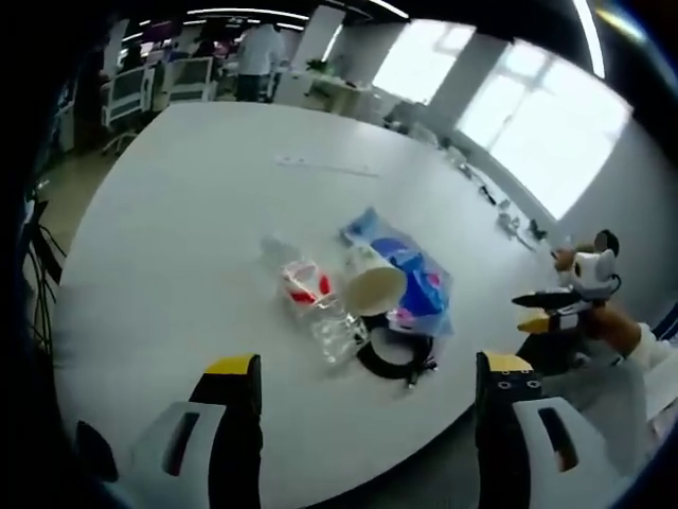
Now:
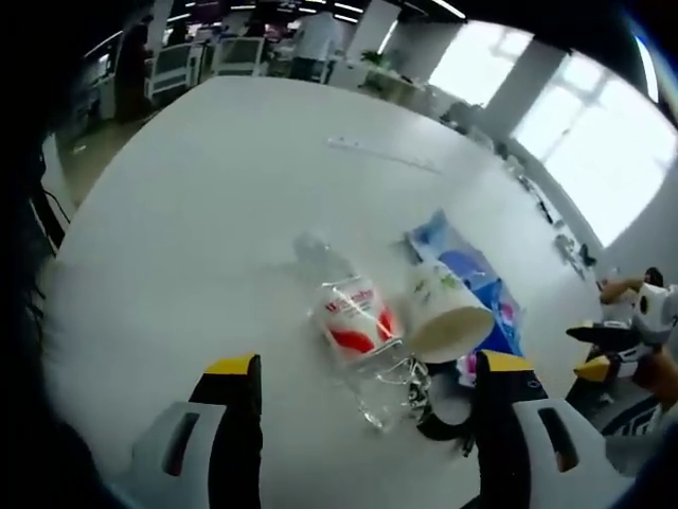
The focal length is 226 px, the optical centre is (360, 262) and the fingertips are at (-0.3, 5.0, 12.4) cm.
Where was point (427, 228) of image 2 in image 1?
[359, 222]
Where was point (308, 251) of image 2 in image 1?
[269, 247]
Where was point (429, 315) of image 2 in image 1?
[351, 278]
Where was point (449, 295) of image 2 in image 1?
[367, 263]
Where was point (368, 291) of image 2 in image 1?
[310, 266]
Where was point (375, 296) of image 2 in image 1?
[316, 270]
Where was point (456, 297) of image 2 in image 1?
[371, 264]
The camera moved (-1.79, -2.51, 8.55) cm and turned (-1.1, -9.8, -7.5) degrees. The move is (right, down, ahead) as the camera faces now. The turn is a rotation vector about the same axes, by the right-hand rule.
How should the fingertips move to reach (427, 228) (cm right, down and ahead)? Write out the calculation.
Same point in image 1: (359, 222)
Lens distortion: too large to triangulate
Depth ≈ 28.9 cm
Right of the camera ≈ 8.9 cm
Down from the camera ≈ -4.5 cm
Offset = (right, down, depth) - fingertips = (8.9, -4.5, 28.9) - (-0.3, 5.0, 12.4) = (9.2, -9.5, 16.5) cm
Would closing now pinch that exact spot? no
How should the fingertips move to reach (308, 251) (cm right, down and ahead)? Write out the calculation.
Same point in image 1: (269, 247)
Lens distortion: too large to triangulate
Depth ≈ 18.4 cm
Right of the camera = (x - centre x) * depth / focal length = (308 - 360) * 18.4 / 226 = -4.2 cm
Down from the camera = (y - centre y) * depth / focal length = (251 - 262) * 18.4 / 226 = -0.9 cm
Offset = (right, down, depth) - fingertips = (-4.2, -0.9, 18.4) - (-0.3, 5.0, 12.4) = (-3.9, -5.9, 6.0) cm
Would closing now pinch that exact spot? no
